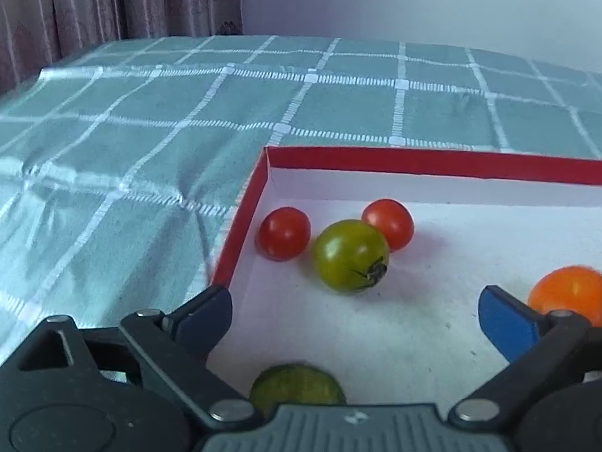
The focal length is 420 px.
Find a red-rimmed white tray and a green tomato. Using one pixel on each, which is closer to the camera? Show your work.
Red-rimmed white tray: at (493, 219), depth ≈ 23.9 cm
Green tomato: at (350, 254), depth ≈ 17.7 cm
Compare the depths: 17.7 < 23.9
Answer: green tomato
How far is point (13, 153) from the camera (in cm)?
28.3
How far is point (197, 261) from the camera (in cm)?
20.6
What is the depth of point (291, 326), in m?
0.176
